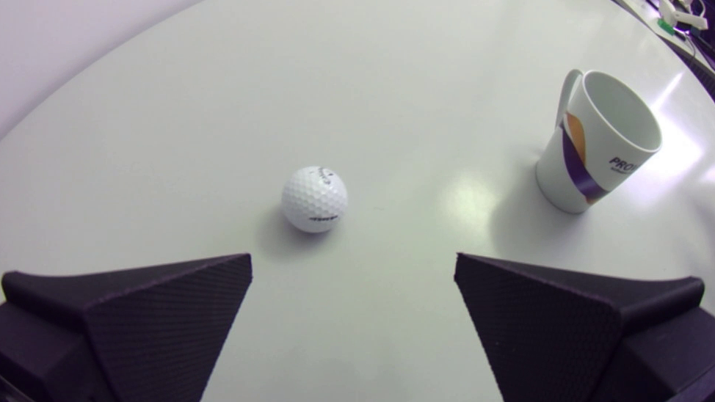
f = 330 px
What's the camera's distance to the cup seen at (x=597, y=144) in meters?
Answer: 0.181 m
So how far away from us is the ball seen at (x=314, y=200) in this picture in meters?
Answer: 0.199 m
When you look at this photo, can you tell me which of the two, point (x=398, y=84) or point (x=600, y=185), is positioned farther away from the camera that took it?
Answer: point (x=398, y=84)
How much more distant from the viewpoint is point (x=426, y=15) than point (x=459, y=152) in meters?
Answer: 0.114 m
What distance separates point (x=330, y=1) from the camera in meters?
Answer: 0.391 m
